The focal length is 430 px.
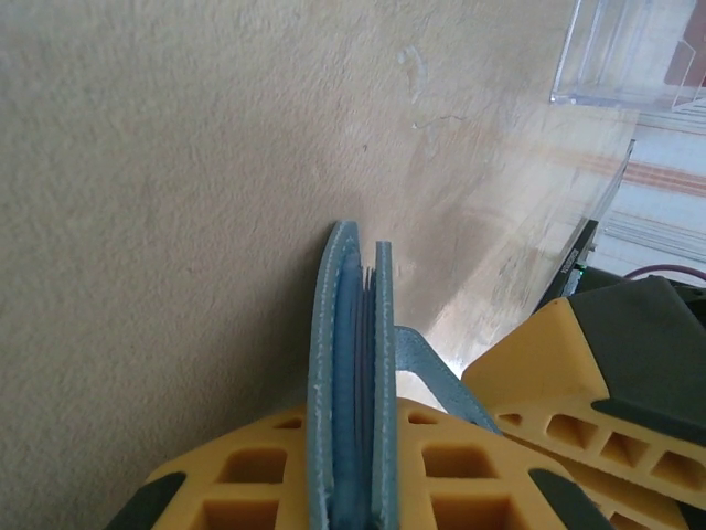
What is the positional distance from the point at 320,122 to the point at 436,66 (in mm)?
43

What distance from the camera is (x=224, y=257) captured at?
0.235 ft

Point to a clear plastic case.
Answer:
(629, 55)

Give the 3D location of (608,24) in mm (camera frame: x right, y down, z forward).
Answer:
(138, -126, 225)

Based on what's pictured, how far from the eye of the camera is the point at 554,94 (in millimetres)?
193

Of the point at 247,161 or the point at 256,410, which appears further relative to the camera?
the point at 256,410

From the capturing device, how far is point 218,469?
66mm

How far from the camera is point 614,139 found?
0.433 meters

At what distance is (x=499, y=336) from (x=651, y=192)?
0.524 m

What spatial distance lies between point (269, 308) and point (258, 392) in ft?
0.068

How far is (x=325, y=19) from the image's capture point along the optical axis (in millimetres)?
71

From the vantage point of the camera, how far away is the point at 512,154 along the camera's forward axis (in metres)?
0.177

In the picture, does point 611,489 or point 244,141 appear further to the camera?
point 611,489

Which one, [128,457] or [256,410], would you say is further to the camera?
[256,410]

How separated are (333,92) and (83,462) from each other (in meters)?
0.073

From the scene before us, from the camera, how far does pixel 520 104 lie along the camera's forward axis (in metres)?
0.164

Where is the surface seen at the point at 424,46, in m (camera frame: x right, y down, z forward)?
(0.017, -0.049, 0.097)

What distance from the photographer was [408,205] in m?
0.119

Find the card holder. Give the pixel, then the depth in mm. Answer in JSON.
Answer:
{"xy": [353, 364], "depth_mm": 72}
